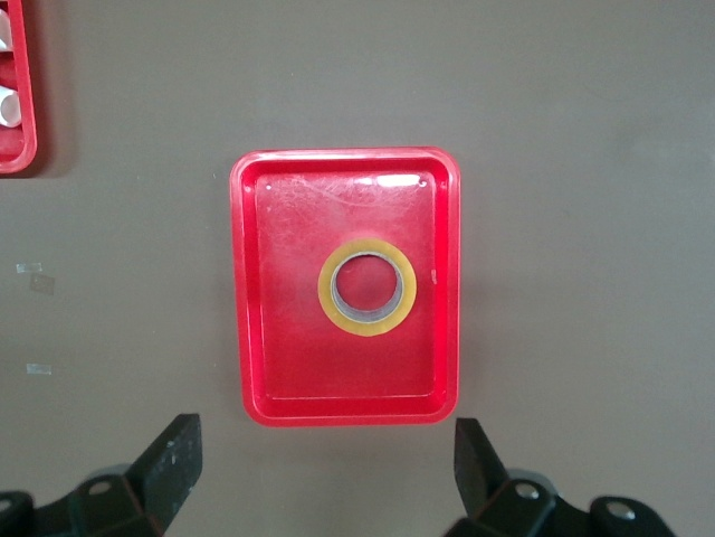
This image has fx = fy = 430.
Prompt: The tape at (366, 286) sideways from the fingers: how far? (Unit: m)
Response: 0.023 m right

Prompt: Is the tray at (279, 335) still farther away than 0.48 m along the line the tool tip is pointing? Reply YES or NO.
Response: NO

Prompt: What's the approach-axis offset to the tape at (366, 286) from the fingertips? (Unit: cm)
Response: about 38.1 cm

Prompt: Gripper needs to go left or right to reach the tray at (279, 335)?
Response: left

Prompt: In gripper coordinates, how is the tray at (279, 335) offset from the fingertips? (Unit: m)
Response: 0.088 m left; 0.067 m down; 0.382 m forward

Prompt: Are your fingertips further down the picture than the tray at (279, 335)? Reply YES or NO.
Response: YES

